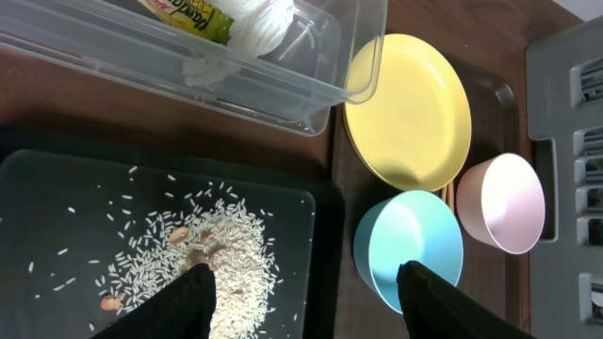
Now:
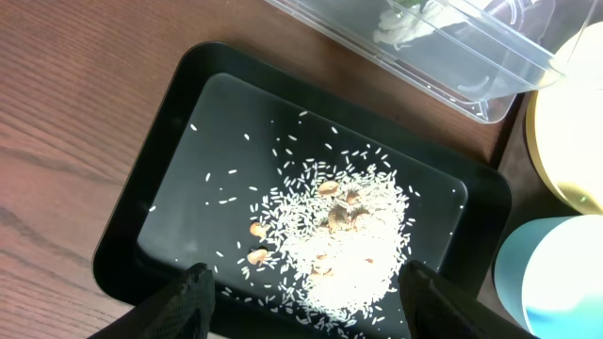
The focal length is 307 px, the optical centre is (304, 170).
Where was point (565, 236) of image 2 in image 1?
[397, 212]
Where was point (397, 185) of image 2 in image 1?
[248, 212]
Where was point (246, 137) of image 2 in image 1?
[71, 210]
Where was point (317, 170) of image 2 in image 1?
[163, 222]
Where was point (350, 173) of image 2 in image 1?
[198, 214]
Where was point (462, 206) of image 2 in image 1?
[313, 213]
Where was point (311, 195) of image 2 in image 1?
[163, 248]
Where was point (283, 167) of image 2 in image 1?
[123, 229]
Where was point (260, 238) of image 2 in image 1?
[116, 311]
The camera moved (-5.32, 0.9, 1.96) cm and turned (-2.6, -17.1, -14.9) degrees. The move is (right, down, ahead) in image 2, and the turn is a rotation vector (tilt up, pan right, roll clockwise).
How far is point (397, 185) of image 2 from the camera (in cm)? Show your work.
In image 1: (248, 212)
Lens distortion: small
Without the rotation = (248, 212) rotated by (2.6, 17.1, 14.9) degrees = (332, 194)
Disparity in x = 332 - 397 = -65 px
Pixels from centre = 332 - 304 = 28 px
Depth = (focal length * move right - pixels from centre * move ahead) / disparity = (307 * (-5.32) - 28 * 1.96) / (-65) = (-1633.24 - 54.88) / (-65) = -1688.12 / (-65) = 26.0 cm
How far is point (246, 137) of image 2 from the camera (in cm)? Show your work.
In image 1: (71, 210)
Lens distortion: small
Without the rotation = (71, 210) rotated by (2.6, 17.1, 14.9) degrees = (191, 150)
Disparity in x = 191 - 246 = -55 px
Pixels from centre = 191 - 304 = -113 px
Depth = (focal length * move right - pixels from centre * move ahead) / disparity = (307 * (-5.32) - (-113) * 1.96) / (-55) = (-1633.24 - (-221.48)) / (-55) = -1411.76 / (-55) = 25.7 cm
